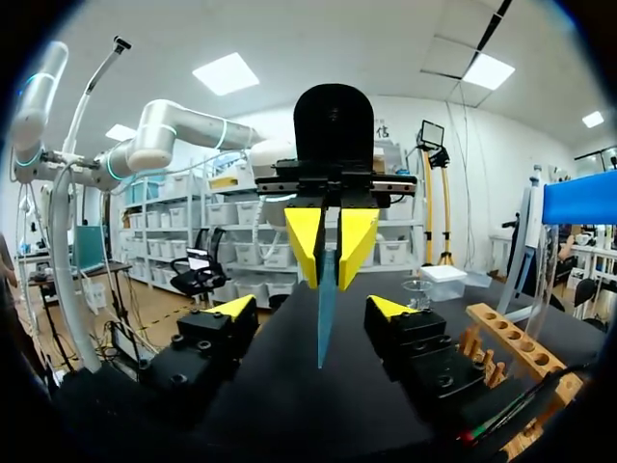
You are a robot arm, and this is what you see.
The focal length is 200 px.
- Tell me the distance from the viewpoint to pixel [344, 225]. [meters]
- 0.10m
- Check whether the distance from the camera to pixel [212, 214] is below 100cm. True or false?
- false
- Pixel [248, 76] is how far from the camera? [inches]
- 69in
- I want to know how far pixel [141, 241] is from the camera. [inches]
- 96in
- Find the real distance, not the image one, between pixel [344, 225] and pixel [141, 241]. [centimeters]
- 367cm
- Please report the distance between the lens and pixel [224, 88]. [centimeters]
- 187cm
